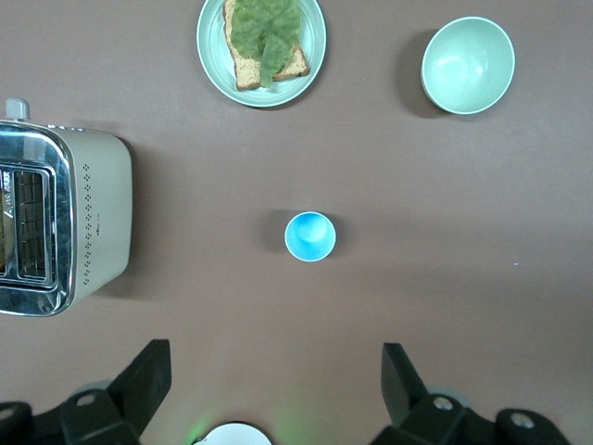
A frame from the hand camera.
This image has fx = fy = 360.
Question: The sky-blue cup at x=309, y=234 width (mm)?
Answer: 85 mm.

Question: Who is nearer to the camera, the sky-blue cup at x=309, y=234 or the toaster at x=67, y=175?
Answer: The toaster.

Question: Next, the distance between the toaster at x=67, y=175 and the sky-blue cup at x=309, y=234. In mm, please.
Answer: 363 mm.

